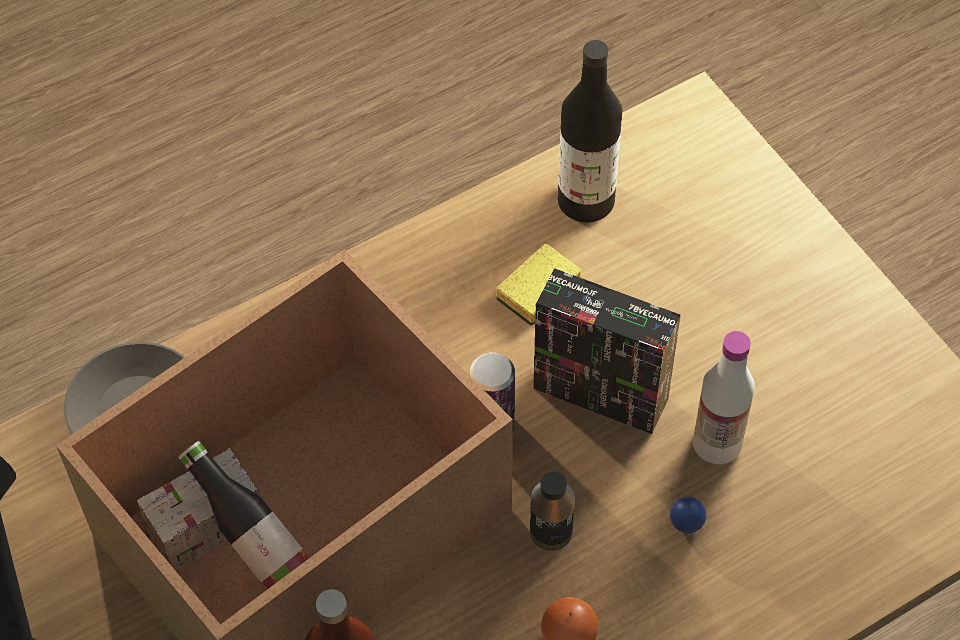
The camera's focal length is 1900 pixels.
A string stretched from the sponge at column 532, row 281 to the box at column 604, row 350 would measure 0.23 m.
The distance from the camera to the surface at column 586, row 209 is 2.48 m.
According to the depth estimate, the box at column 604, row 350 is 2.22 m from the camera.
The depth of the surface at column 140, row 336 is 3.33 m.
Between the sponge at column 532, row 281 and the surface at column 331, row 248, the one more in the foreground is the sponge at column 532, row 281.
